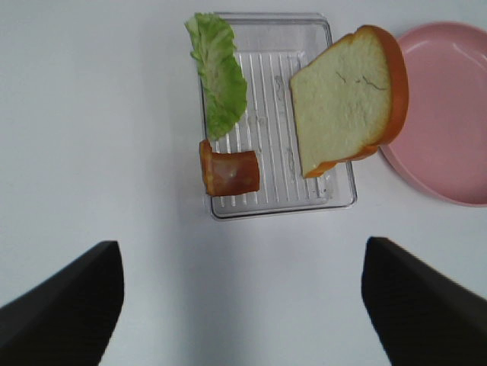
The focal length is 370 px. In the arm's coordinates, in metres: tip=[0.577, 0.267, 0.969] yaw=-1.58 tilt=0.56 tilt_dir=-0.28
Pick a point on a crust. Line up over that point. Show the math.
Crust: pixel (399, 89)
Spot straight below the gripper: (194, 244)
Gap right in the image ≈ 0.133 m
Gap up in the image ≈ 0.112 m
Image right, in the arm's axes = (cos(yaw), sin(yaw)) = (cos(-1.58), sin(-1.58)) = (-0.009, -1.000)
Image up, in the arm's axes = (-sin(yaw), cos(yaw)) = (1.000, -0.009)
Move = gap right × image right + gap up × image up = 0.133 × (-0.009, -1.000) + 0.112 × (1.000, -0.009) = (0.111, -0.134) m
Target = tip + move = (0.577, 0.267) + (0.111, -0.134) = (0.688, 0.133) m
Length of the move = √(0.111² + (-0.134)²) = 0.174 m
Lined up already (within 0.02 m)? 0.174 ≥ 0.02, so no
